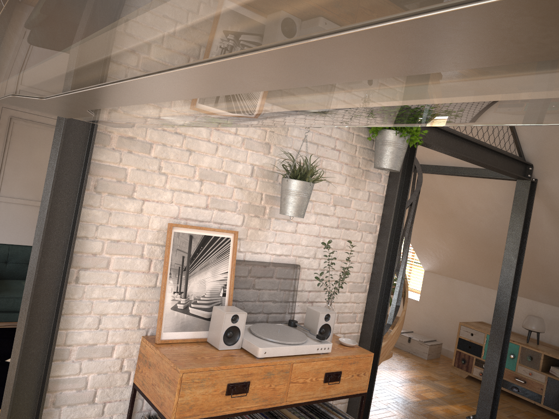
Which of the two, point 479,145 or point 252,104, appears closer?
point 252,104

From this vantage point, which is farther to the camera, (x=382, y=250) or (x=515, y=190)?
(x=515, y=190)

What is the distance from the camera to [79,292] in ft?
7.29

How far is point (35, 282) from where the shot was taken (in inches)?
79.3

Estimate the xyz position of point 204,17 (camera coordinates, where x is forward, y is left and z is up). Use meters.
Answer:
(0.20, 0.03, 0.07)

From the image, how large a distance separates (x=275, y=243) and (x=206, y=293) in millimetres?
563

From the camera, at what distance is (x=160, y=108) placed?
0.49 meters

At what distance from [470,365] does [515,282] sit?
5.75 ft

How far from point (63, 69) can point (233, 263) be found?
7.56ft

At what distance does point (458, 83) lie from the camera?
23 cm

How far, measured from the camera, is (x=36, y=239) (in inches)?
81.8

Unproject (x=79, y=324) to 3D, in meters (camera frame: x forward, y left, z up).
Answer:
(2.24, 0.92, -0.63)

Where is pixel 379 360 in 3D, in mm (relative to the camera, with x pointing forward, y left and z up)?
(3790, -785, -1348)

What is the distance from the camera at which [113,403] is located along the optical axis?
7.79ft

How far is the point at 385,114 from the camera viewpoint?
1.06 feet

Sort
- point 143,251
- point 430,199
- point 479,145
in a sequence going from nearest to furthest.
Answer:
point 143,251 → point 479,145 → point 430,199

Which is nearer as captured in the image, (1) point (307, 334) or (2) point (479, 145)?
(1) point (307, 334)

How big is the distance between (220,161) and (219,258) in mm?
525

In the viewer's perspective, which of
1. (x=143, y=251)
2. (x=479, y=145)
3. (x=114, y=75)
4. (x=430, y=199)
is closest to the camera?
(x=114, y=75)

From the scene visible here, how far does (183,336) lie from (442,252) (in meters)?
4.97

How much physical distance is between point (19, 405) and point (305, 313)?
4.98ft

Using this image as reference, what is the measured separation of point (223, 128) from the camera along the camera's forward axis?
8.52ft

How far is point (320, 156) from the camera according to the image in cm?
277
